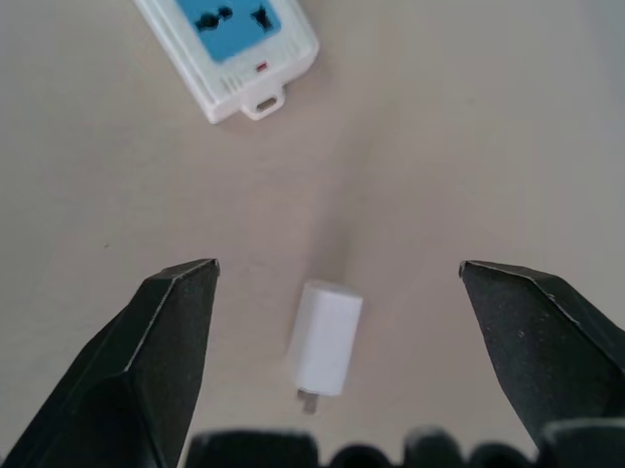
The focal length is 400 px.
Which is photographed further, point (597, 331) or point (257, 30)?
point (257, 30)

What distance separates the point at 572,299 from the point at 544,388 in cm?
1.7

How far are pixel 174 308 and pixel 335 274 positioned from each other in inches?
6.15

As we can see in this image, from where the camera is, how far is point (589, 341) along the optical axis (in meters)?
0.063

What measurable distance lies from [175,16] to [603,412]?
0.190 metres

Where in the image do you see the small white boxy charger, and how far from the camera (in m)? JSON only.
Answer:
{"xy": [327, 336], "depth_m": 0.193}

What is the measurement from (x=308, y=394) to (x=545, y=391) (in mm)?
163

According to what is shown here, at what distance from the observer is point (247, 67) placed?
17.5cm

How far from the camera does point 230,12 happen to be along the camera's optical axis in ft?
0.564

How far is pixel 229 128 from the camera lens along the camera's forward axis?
0.207 meters

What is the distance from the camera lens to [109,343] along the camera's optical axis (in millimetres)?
62

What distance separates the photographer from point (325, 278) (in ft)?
0.735

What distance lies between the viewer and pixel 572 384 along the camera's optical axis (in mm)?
66

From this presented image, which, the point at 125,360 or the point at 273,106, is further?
the point at 273,106

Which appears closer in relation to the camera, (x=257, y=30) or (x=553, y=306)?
(x=553, y=306)

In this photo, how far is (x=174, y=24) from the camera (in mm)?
167

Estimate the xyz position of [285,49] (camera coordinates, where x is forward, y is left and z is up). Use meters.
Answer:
(0.179, 0.012, 0.084)

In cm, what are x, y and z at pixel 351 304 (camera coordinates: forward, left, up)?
(19.5, -1.9, -3.5)
